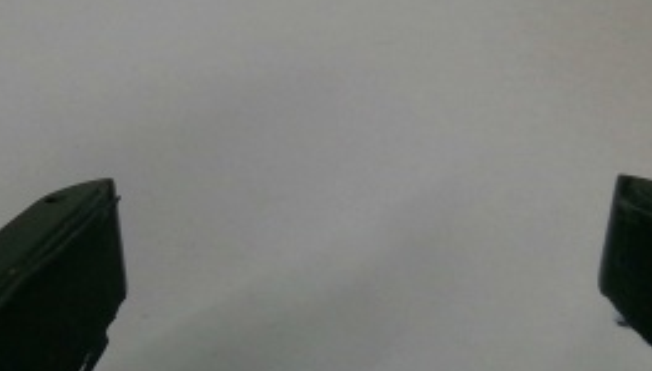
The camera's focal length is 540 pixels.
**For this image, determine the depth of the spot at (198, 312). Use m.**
0.133 metres

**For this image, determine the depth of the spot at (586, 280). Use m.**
0.151 metres

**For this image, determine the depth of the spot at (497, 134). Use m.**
0.178 metres

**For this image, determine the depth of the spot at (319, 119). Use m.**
0.172 metres

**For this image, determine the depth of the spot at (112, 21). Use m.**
0.186 metres

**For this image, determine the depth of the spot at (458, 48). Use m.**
0.200 metres

